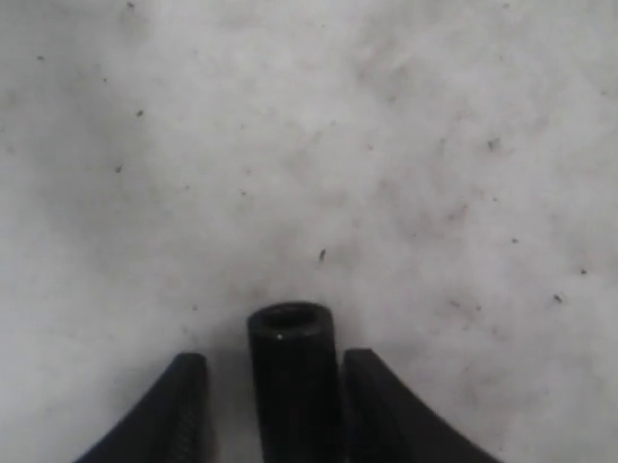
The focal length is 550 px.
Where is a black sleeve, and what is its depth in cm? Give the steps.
Position in the image: (295, 393)
Endpoints: (256, 400), (340, 391)
Span in the image = sqrt((340 - 256)^2 + (400 - 391)^2) = 84 px
Real span ≈ 1.7 cm
Depth = focal length * real span / span in the image = 550 * 1.7 / 84 = 11.1 cm
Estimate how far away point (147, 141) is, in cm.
11.0
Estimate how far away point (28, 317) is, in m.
0.115
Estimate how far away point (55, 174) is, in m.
0.110
